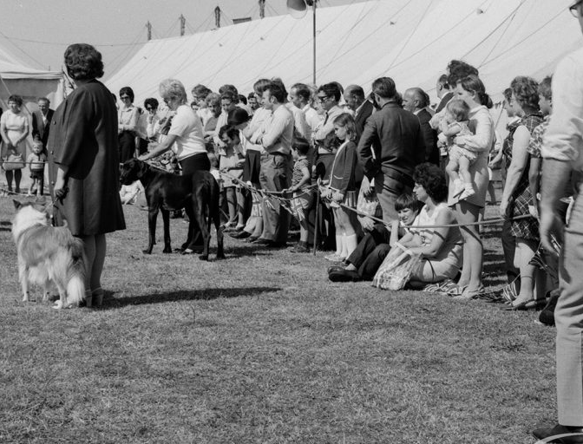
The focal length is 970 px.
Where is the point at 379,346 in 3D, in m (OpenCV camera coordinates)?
(0.55, 0.77, 5.98)

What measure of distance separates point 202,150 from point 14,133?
751 cm

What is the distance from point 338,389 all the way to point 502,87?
47.6ft

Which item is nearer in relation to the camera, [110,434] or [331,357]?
[110,434]

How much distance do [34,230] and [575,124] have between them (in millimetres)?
4758

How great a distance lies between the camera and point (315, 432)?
14.0ft

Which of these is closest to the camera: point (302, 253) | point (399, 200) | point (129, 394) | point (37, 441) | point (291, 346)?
point (37, 441)

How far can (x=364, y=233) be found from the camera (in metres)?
9.85

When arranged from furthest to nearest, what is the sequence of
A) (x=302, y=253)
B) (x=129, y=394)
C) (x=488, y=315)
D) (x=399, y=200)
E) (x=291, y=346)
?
1. (x=302, y=253)
2. (x=399, y=200)
3. (x=488, y=315)
4. (x=291, y=346)
5. (x=129, y=394)

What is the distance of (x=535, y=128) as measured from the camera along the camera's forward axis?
259 inches

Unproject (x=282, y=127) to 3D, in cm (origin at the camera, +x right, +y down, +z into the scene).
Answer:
(-10, -108, 1106)

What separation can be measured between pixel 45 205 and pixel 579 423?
16.2 ft

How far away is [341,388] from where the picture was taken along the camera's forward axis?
498 centimetres

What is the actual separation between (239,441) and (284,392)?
804 millimetres

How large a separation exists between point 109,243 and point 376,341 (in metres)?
5.89

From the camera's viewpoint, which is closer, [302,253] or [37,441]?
[37,441]

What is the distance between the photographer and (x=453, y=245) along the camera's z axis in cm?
829

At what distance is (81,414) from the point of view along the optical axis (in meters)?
4.52

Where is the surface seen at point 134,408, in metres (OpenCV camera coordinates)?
(-0.74, 0.89, 4.63)

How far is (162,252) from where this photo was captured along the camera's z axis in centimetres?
1058

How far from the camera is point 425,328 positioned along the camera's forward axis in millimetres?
6541

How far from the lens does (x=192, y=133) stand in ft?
33.7

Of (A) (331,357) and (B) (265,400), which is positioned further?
(A) (331,357)
